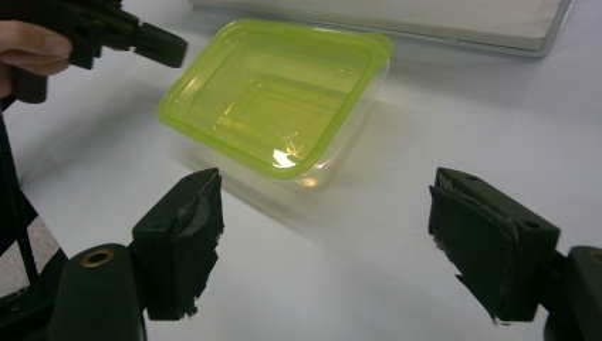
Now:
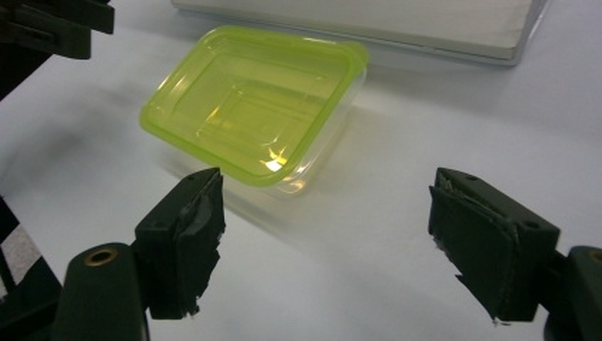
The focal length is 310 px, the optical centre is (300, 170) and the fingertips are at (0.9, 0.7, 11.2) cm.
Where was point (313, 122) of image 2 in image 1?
[334, 116]
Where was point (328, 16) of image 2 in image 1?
[348, 9]
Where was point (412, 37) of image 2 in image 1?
[435, 29]
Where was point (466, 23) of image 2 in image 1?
[492, 13]
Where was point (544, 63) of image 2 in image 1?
[575, 53]
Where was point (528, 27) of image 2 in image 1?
[560, 16]
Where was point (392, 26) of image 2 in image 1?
[414, 18]
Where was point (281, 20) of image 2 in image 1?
[299, 14]
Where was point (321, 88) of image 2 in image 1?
[342, 82]
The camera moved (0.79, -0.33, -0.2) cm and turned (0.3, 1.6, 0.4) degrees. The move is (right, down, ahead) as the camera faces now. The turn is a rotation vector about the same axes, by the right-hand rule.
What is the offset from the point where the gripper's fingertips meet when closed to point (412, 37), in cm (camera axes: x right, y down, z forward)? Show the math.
Same point in image 1: (435, 29)
Lens distortion: small
Corrected for the turn = (435, 29) rotated by (-0.3, -1.6, -0.4) degrees = (424, 32)
Parallax in x = 424 − 412 = 12 px
Pixels from centre = 424 − 300 = 124 px
Depth = (focal length × move right − pixels from centre × move ahead) / parallax = (310 × 0.79 − 124 × (-0.2)) / 12 = (244.9 − (-24.8)) / 12 = 269.7 / 12 = 22.5 cm
Right of the camera = (x − centre x) × depth / focal length = (412 − 300) × 22.5 / 310 = 8.1 cm
Down from the camera = (y − centre y) × depth / focal length = (37 − 170) × 22.5 / 310 = -9.7 cm
Offset = (right, down, depth) − fingertips = (8.1, -9.7, 22.5) − (0.9, 0.7, 11.2) = (7.2, -10.4, 11.3) cm
Between the fingers? no
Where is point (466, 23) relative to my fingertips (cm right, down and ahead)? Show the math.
Same point in image 1: (492, 13)
Lens distortion: small
Corrected for the turn = (492, 13) rotated by (-0.3, -1.6, -0.4) degrees = (479, 16)
Parallax in x = 479 − 466 = 13 px
Pixels from centre = 479 − 300 = 179 px
Depth = (focal length × move right − pixels from centre × move ahead) / parallax = (310 × 0.79 − 179 × (-0.2)) / 13 = (244.9 − (-35.8)) / 13 = 280.7 / 13 = 21.6 cm
Right of the camera = (x − centre x) × depth / focal length = (466 − 300) × 21.6 / 310 = 11.6 cm
Down from the camera = (y − centre y) × depth / focal length = (23 − 170) × 21.6 / 310 = -10.2 cm
Offset = (right, down, depth) − fingertips = (11.6, -10.2, 21.6) − (0.9, 0.7, 11.2) = (10.7, -10.9, 10.4) cm
Between the fingers? no
